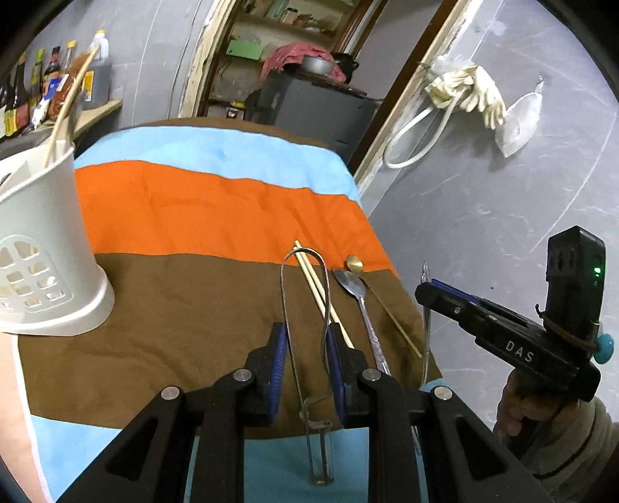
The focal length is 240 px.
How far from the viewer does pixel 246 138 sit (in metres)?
0.38

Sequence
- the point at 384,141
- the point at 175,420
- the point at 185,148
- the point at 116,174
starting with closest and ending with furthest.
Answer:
the point at 175,420 < the point at 116,174 < the point at 185,148 < the point at 384,141

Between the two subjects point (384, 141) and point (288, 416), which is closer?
point (288, 416)

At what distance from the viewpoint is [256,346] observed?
17.4cm

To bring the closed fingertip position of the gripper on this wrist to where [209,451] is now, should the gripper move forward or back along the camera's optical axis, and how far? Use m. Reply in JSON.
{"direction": "back", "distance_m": 0.085}

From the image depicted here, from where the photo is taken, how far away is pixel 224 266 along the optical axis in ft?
0.70

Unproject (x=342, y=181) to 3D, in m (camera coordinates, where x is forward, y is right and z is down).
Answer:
(0.418, 0.068, -0.164)

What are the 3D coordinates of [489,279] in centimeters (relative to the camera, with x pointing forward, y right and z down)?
(54.0, 53.2, 2.8)

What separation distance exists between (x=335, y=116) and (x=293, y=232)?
1030mm

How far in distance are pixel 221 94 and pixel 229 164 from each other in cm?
172.6

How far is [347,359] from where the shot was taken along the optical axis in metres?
0.09

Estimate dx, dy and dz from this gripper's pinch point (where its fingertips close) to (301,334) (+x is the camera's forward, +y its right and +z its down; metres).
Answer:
(0.067, -0.004, 0.020)

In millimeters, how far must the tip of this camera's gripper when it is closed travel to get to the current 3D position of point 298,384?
62

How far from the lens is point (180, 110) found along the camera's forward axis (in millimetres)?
527

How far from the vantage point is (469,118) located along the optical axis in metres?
0.54

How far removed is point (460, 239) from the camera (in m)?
0.64

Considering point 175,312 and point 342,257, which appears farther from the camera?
point 342,257

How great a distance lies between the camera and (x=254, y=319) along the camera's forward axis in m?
0.19

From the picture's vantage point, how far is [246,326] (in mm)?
183

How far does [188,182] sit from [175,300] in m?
0.17

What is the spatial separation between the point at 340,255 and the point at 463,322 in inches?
7.12

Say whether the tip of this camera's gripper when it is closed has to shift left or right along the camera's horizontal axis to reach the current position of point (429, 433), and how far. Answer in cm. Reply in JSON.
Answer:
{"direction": "right", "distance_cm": 4.1}

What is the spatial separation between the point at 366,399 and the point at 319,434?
0.334 feet

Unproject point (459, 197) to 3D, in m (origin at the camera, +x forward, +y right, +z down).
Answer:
(0.631, 0.499, -0.233)

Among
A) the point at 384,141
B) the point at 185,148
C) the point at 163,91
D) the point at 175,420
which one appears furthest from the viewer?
the point at 384,141

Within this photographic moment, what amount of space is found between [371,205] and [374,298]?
2.795 ft

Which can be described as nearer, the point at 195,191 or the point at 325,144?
the point at 195,191
